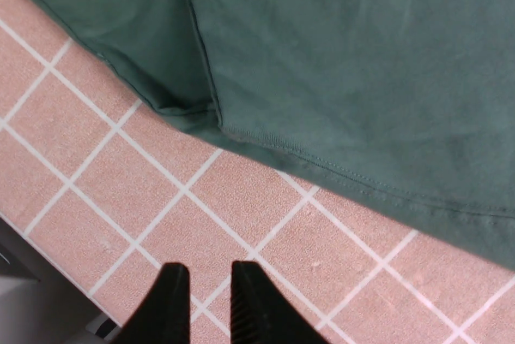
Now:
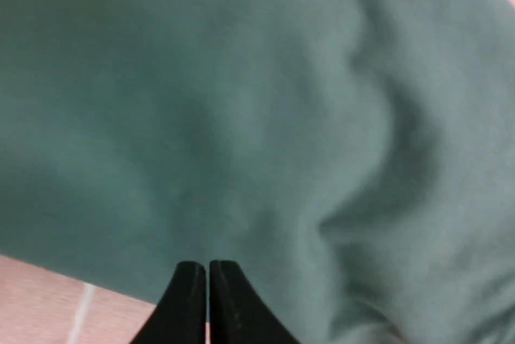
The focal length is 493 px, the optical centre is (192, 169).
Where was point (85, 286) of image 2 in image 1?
out of view
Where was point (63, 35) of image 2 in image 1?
out of view
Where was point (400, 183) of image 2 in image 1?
out of view
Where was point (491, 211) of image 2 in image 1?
out of view
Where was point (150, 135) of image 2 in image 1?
out of view
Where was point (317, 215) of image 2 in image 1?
out of view
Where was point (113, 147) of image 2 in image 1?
out of view
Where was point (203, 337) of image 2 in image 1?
on the gripper
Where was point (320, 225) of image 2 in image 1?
out of view
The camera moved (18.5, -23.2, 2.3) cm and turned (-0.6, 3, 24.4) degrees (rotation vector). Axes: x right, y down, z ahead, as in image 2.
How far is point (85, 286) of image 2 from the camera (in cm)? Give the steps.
Same point in image 1: out of view, so can't triangulate
Depth by eye ≈ 20.0 cm
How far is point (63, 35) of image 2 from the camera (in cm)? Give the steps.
Same point in image 1: out of view, so can't triangulate
Depth by eye ≈ 18.9 cm
